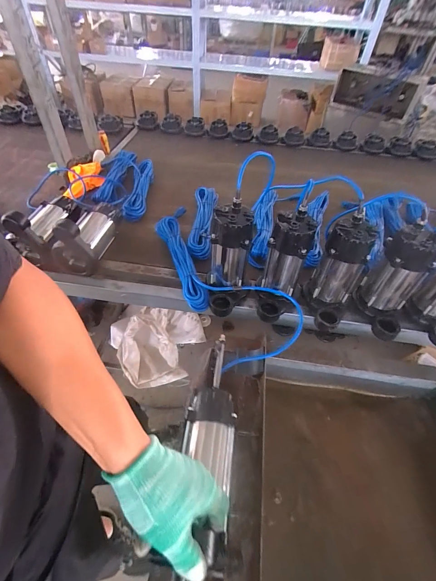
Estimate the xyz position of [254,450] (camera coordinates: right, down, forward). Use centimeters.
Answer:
(6.7, 29.5, 50.9)

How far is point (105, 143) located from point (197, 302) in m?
0.96

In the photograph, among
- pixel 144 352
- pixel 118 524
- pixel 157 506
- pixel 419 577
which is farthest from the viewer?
pixel 144 352

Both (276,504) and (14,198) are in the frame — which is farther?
(14,198)

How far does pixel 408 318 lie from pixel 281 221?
1.351 feet

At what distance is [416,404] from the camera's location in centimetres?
70.0

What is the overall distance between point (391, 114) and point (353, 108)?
0.26 meters

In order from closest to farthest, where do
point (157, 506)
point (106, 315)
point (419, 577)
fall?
point (157, 506) < point (419, 577) < point (106, 315)

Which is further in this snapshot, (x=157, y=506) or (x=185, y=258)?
(x=185, y=258)

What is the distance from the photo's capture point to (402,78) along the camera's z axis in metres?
1.73

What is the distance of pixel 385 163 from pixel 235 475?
51.21 inches

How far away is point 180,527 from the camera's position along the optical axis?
0.26 meters

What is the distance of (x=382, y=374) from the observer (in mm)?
623

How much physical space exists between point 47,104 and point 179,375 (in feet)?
3.67

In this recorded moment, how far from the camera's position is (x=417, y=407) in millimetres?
697

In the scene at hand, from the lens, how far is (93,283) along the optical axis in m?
0.74

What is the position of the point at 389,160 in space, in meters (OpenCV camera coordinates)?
(0.738, -0.557, 1.190)

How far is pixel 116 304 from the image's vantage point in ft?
5.37

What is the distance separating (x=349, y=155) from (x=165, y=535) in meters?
1.55

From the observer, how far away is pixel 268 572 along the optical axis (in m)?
0.48

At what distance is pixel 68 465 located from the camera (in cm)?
36.4

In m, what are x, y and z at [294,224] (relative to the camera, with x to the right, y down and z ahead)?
(0.157, -0.136, 0.573)

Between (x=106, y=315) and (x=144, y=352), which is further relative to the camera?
(x=106, y=315)
